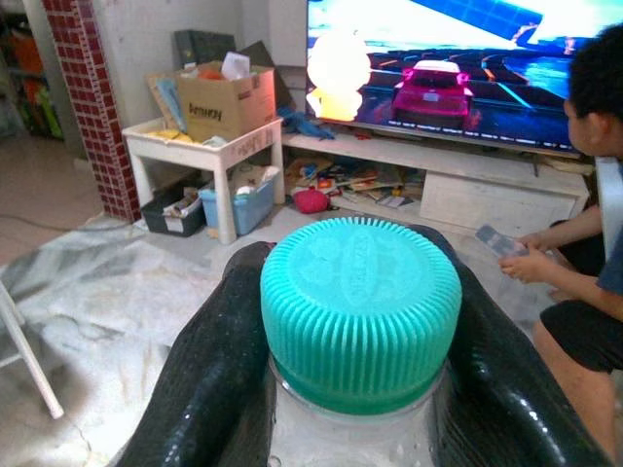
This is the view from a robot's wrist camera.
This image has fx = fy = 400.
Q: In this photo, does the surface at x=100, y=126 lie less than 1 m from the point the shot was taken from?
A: no
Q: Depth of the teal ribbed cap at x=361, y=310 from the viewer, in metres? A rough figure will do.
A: 0.06 m
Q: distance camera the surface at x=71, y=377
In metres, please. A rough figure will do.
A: 1.03 m
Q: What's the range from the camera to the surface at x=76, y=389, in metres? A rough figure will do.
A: 1.00 m
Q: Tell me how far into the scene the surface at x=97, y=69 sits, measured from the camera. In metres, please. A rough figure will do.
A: 1.40 m
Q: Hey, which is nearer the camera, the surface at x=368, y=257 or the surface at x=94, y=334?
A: the surface at x=368, y=257
